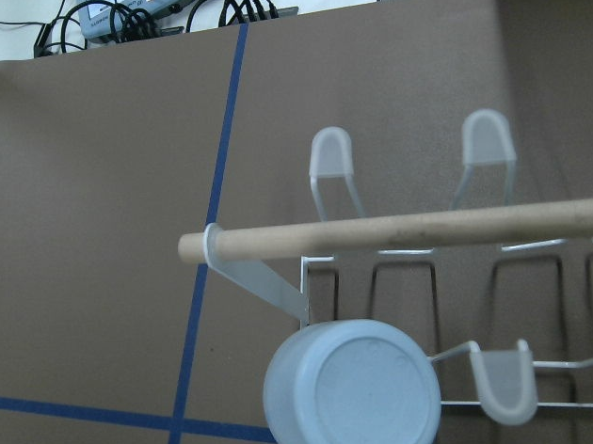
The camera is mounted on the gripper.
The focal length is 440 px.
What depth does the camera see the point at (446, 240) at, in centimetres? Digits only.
15.9
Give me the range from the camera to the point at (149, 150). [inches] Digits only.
17.5
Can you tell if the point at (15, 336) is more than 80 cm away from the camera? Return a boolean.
false
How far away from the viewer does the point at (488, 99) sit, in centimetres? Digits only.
36.2
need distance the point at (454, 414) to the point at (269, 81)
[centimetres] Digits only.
33.1
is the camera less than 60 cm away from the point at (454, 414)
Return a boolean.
true
